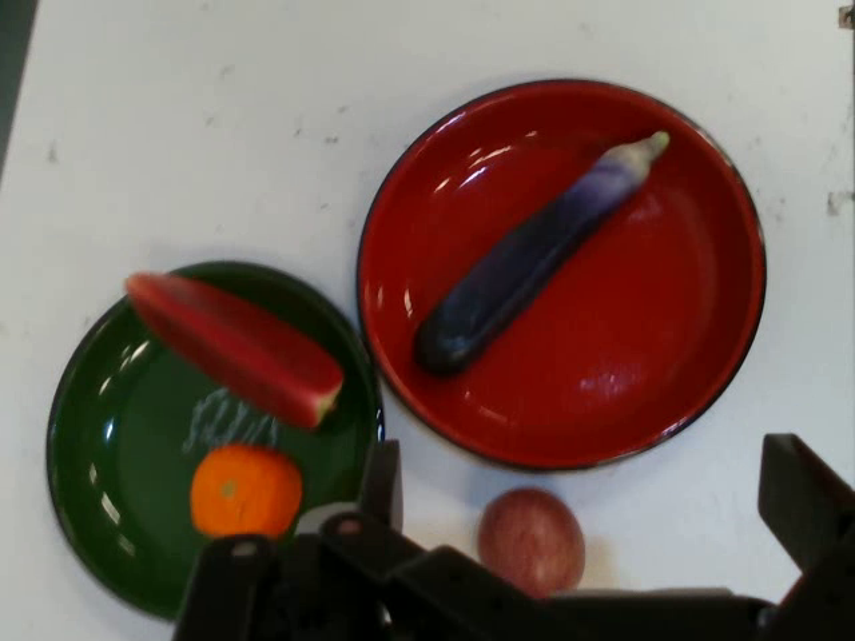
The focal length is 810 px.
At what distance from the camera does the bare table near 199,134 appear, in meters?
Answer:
~0.593 meters
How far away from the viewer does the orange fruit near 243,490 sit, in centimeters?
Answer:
~46.9 centimeters
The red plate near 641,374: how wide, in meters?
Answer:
~0.243 meters
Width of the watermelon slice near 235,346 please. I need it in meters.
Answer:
~0.055 meters
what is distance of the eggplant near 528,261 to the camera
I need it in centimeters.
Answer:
~49.5 centimeters
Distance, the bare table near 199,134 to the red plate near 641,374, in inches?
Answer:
~14.0 inches
